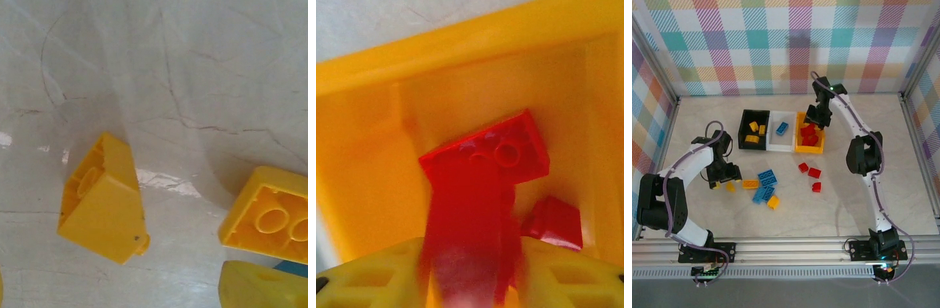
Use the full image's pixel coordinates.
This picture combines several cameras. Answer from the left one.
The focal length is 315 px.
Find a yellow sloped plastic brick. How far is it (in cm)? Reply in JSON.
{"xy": [100, 198], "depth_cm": 10.2}
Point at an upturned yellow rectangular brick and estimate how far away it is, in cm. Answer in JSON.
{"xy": [297, 219], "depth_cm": 12.2}
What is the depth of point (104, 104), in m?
0.120
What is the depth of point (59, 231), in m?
0.107
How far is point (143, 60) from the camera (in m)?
0.112
